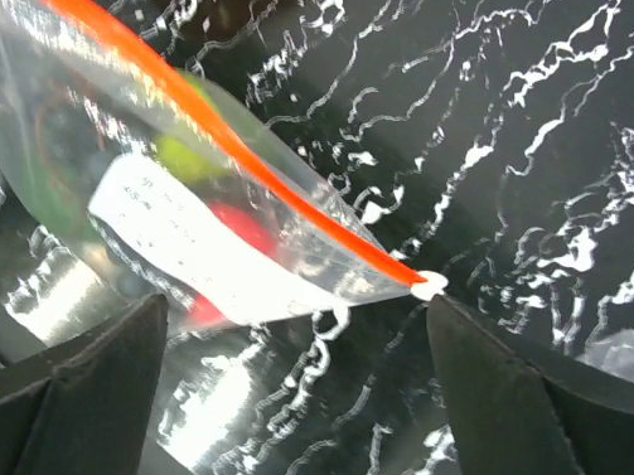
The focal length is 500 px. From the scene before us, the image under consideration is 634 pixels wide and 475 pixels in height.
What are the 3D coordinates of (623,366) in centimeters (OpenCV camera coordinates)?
(26.2, 11.0, 42.4)

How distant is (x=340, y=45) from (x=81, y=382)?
1.354 feet

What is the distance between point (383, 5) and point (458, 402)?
0.418m

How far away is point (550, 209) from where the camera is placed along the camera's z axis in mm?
443

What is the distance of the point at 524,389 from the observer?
8.8cm

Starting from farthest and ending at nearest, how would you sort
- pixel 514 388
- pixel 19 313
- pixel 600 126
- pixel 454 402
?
pixel 600 126 → pixel 19 313 → pixel 454 402 → pixel 514 388

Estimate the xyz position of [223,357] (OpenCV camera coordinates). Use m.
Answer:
(-0.075, 0.096, 0.395)

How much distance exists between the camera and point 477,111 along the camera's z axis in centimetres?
45.0

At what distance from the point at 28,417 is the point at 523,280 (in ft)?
1.380

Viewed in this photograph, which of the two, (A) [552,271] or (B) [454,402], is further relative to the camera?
(A) [552,271]

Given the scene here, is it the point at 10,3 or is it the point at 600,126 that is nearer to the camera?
the point at 10,3

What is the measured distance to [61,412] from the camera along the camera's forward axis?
0.083 meters

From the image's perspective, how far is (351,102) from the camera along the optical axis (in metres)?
0.438

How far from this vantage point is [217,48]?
0.433 metres

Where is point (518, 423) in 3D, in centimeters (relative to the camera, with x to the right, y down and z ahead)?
(3.7, 3.4, 9.1)

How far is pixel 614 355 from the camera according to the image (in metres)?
0.425

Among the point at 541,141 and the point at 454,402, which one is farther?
the point at 541,141

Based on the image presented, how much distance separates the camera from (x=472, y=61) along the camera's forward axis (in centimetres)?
45.7

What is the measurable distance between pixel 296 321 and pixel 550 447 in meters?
0.332

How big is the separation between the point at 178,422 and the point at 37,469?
1.092 ft

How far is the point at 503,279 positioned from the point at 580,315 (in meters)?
0.075

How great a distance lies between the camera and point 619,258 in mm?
442

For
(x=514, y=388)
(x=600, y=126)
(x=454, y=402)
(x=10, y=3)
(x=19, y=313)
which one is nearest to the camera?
(x=514, y=388)
